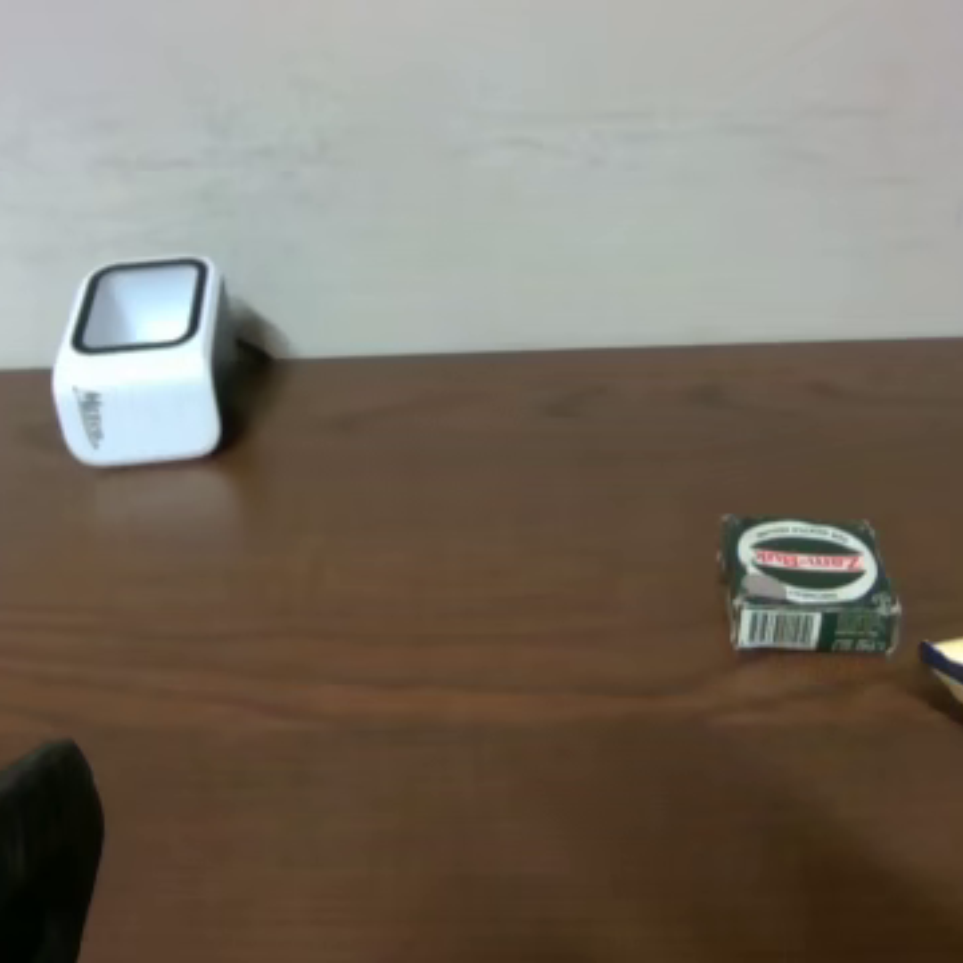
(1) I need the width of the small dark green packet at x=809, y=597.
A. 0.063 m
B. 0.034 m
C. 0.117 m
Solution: A
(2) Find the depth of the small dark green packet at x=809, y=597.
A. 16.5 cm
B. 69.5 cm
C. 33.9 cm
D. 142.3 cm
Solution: C
